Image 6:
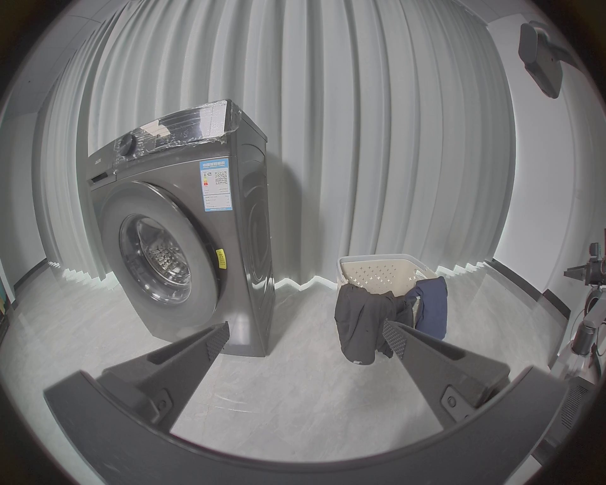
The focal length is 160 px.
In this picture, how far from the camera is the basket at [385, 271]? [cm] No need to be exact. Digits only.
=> 71
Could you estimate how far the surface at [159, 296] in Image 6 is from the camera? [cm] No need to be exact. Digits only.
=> 43
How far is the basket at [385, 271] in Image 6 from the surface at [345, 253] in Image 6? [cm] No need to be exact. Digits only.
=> 29
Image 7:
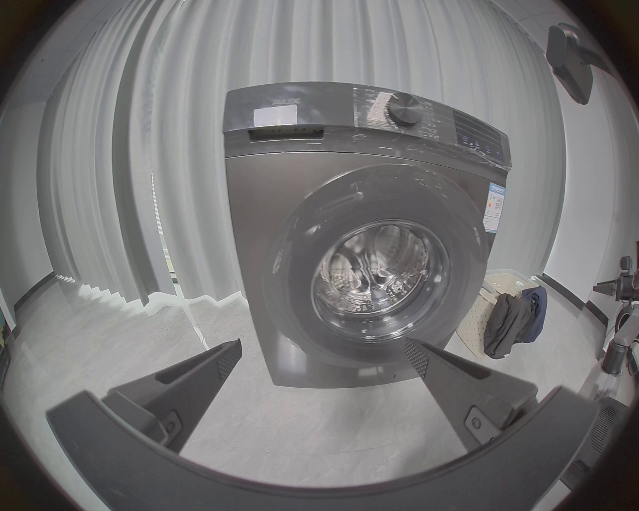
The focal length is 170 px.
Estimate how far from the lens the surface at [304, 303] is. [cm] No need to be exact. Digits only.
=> 34
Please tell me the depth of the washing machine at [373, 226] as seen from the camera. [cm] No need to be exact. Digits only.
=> 28
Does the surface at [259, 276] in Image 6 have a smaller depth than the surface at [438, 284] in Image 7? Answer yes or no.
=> no
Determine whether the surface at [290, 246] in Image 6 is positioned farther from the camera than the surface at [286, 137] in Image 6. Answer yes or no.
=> yes
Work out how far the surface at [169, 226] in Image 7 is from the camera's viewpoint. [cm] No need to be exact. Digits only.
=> 75
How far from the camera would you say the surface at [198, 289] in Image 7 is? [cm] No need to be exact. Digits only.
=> 95
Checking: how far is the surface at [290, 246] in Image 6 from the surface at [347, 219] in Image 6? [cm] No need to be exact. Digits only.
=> 36
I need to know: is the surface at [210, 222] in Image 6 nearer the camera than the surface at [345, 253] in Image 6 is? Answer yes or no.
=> yes
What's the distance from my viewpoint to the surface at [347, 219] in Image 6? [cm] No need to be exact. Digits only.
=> 88
